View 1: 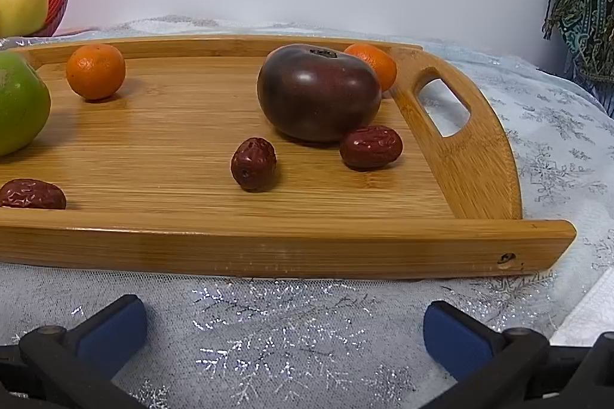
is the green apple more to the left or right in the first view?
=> left
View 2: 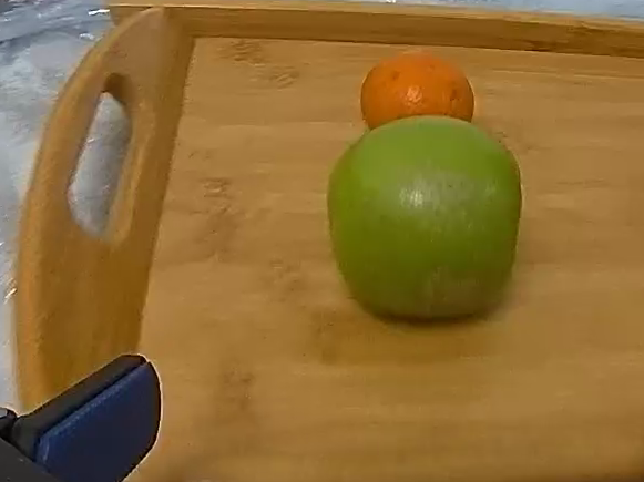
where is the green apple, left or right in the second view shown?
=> right
